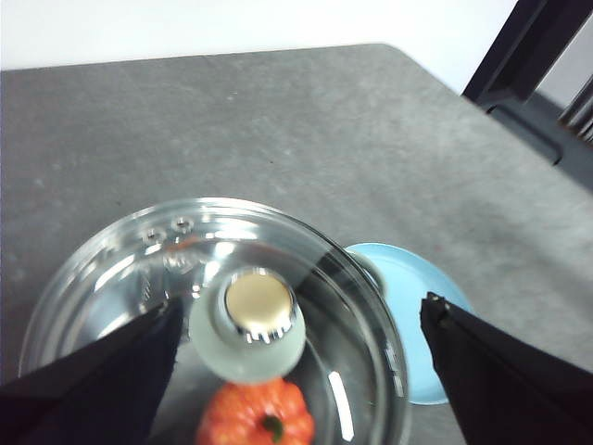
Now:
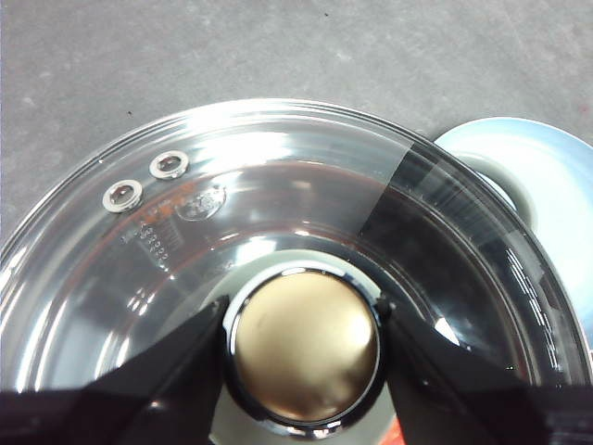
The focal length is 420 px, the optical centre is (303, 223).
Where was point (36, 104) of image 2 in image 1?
[45, 186]
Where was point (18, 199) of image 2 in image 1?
[18, 252]
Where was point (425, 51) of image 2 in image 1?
[336, 196]
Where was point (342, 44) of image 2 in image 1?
[280, 182]
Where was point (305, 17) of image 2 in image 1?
[256, 161]
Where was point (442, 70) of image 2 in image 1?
[346, 210]
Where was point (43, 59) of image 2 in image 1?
[55, 156]
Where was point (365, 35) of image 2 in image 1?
[297, 179]
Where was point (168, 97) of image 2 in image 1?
[150, 197]
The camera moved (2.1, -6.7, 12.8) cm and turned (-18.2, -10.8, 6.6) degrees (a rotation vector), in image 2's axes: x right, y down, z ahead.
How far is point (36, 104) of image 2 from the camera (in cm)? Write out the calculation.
Match in image 1: (45, 186)
Lens distortion: small
Corrected for the turn = (45, 186) rotated by (18.2, 10.8, -6.6) degrees = (121, 79)
Shift in x = 121 - 36 = 85 px
Pixels from centre = 121 - 303 = -182 px
Depth = (focal length × move right - pixels from centre × move ahead) / shift = (420 × 2.1 - (-182) × 12.8) / 85 = (882 - (-2329.6)) / 85 = 3211.6 / 85 = 37.8 cm
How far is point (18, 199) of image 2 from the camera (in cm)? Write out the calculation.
Match in image 1: (18, 252)
Lens distortion: small
Corrected for the turn = (18, 252) rotated by (18.2, 10.8, -6.6) degrees = (116, 146)
Shift in x = 116 - 18 = 98 px
Pixels from centre = 116 - 303 = -187 px
Depth = (focal length × move right - pixels from centre × move ahead) / shift = (420 × 2.1 - (-187) × 12.8) / 98 = (882 - (-2393.6)) / 98 = 3275.6 / 98 = 33.4 cm
